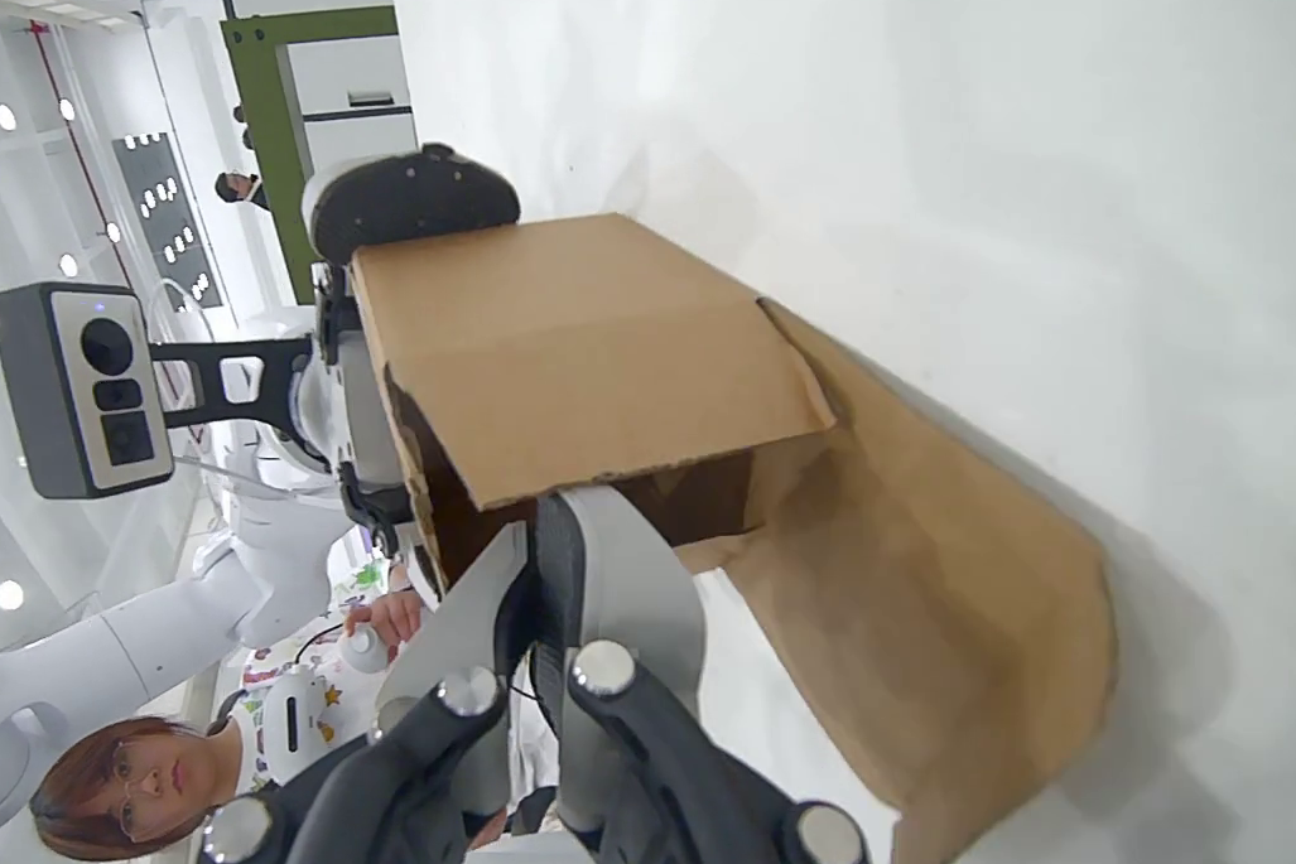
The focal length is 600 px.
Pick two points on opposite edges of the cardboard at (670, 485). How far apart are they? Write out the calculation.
True size ≈ 17.5 cm
Edges: (355, 263), (1067, 764)
Apparent size = √((1067 − 355)² + (764 − 263)²) = 871 px
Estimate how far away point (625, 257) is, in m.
0.15
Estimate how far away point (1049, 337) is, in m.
0.07
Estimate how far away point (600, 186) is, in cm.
19.4
